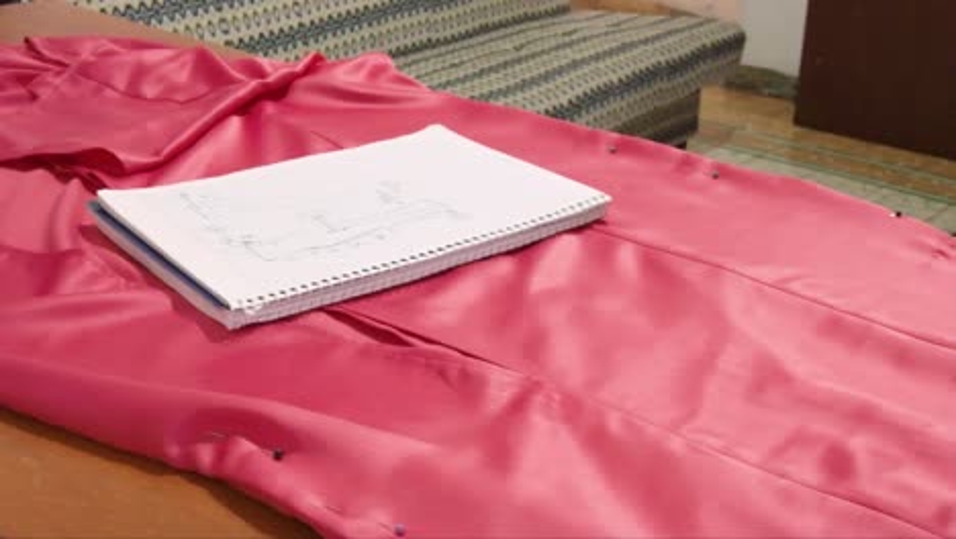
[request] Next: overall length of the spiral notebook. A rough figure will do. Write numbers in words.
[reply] thirteen inches
